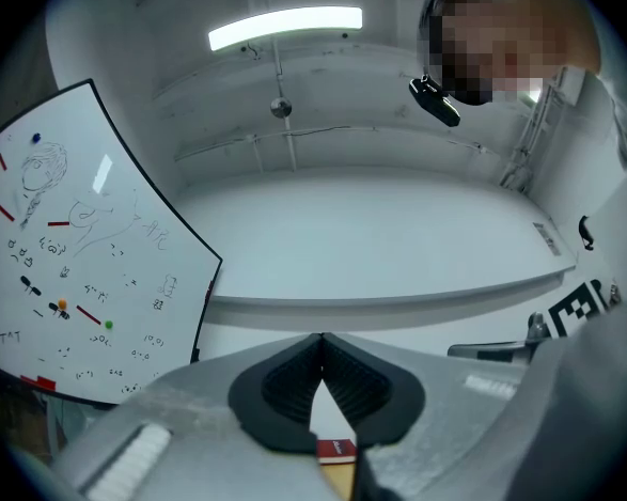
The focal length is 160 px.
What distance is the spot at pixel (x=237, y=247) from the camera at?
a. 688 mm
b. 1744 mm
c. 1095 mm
c.
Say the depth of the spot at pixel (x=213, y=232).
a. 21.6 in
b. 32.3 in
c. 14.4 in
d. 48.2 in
d.
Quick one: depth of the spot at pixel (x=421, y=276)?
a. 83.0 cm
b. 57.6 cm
a.
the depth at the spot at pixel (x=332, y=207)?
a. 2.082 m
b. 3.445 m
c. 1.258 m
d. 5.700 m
c.
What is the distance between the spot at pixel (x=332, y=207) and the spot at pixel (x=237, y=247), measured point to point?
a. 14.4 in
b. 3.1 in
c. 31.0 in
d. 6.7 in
c.
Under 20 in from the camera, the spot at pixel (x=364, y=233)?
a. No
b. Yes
a.
